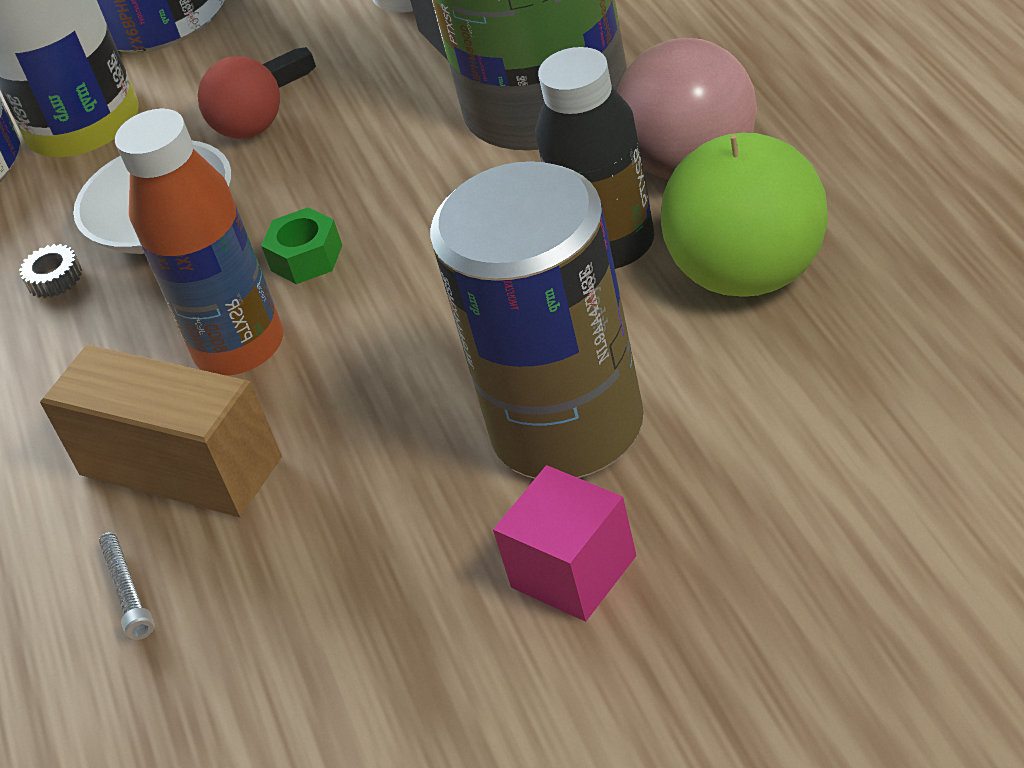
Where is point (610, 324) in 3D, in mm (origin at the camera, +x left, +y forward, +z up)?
(-38, 708, 23)

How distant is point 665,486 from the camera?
740 mm

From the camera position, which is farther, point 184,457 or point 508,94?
point 508,94

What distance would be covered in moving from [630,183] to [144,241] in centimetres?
21.5

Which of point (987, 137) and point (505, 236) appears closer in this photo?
point (505, 236)

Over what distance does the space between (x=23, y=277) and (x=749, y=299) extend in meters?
0.360

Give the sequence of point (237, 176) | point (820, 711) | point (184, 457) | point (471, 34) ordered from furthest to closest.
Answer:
point (237, 176), point (471, 34), point (184, 457), point (820, 711)

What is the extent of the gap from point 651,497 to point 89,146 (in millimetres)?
414

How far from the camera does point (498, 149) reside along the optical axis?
91.7cm

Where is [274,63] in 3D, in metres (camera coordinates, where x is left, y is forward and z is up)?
(0.129, 0.987, 0.174)

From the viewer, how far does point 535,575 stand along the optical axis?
2.293 feet

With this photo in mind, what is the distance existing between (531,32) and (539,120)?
0.077 m

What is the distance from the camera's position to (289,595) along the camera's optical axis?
73.8cm

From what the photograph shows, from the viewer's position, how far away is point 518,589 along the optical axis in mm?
716

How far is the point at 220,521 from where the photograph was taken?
2.541 feet

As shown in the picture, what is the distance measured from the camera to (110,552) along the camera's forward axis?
0.760m

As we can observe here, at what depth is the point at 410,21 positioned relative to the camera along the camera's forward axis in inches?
39.88
